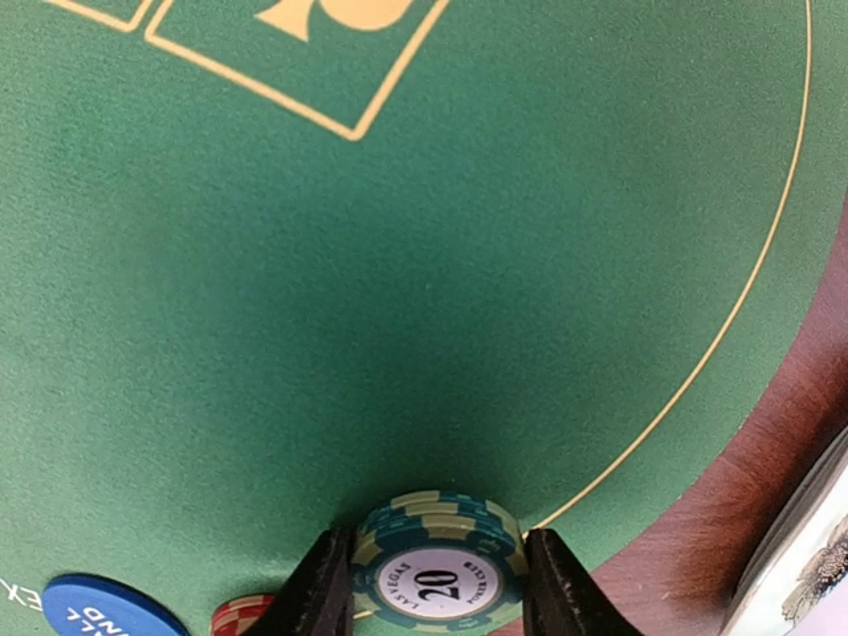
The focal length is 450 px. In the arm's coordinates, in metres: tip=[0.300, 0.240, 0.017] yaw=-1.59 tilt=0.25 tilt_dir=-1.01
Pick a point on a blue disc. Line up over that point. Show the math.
Blue disc: at (122, 615)
Spot straight below the gripper: (437, 555)
Error right in the image ≈ -0.088 m
Error up in the image ≈ -0.022 m
Image right, in the arm's axes = (cos(yaw), sin(yaw)) = (cos(-1.59), sin(-1.59)) = (-0.019, -1.000)
Image up, in the arm's axes = (-sin(yaw), cos(yaw)) = (1.000, -0.019)
Move = error right × image right + error up × image up = -0.088 × (-0.019, -1.000) + (-0.022) × (1.000, -0.019) = (-0.020, 0.088) m
Goal = tip + move = (0.300, 0.240) + (-0.020, 0.088) = (0.280, 0.328) m
Length of the move = √((-0.020)² + 0.088²) = 0.090 m
Already lined up (within 0.02 m)? 0.090 ≥ 0.02, so no
